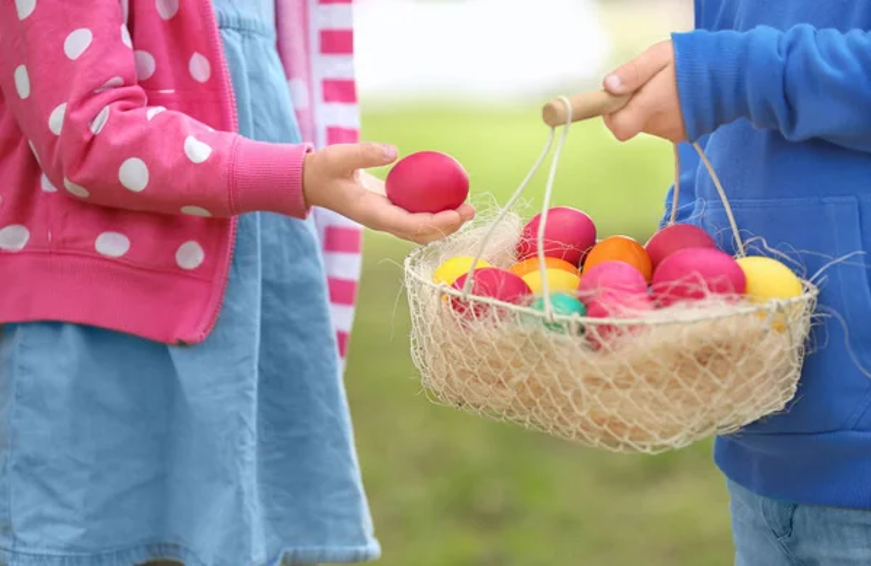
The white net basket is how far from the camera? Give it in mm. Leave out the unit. 1026
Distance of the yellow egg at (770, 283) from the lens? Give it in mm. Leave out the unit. 1077
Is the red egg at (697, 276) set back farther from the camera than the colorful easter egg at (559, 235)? No.
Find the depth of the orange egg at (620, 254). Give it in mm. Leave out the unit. 1149
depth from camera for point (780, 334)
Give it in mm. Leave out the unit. 1036
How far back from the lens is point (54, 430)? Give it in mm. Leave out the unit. 1235
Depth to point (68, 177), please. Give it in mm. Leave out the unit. 1185
